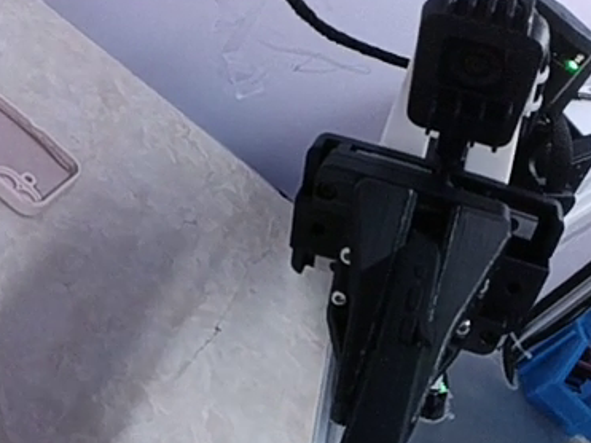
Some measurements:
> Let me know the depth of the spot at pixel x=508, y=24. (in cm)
13.6cm
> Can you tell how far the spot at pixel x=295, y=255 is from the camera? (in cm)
24.2cm
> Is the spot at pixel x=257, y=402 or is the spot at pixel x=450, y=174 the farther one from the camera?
the spot at pixel x=257, y=402
